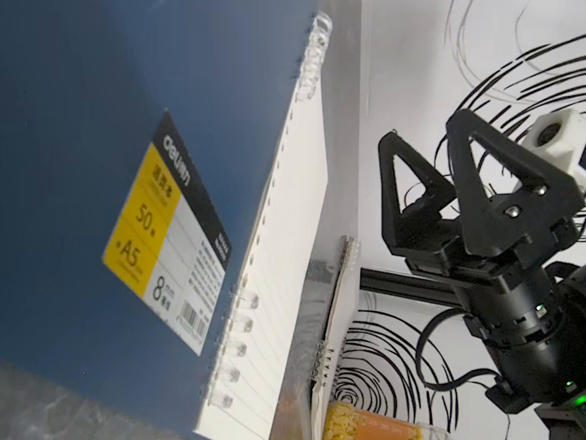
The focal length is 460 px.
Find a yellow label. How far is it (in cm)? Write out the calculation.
Position in the image: (135, 241)
Opposite edges: (122, 280), (165, 164)
Apparent span = sqrt((165 - 122)^2 + (280 - 164)^2) = 124 px
Actual span ≈ 3.2 cm
Distance from the camera = focal length * actual span / apparent span = 460 * 3.2 / 124 = 11.9 cm
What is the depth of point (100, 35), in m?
0.093
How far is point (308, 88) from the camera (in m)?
0.256
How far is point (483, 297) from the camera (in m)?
0.306
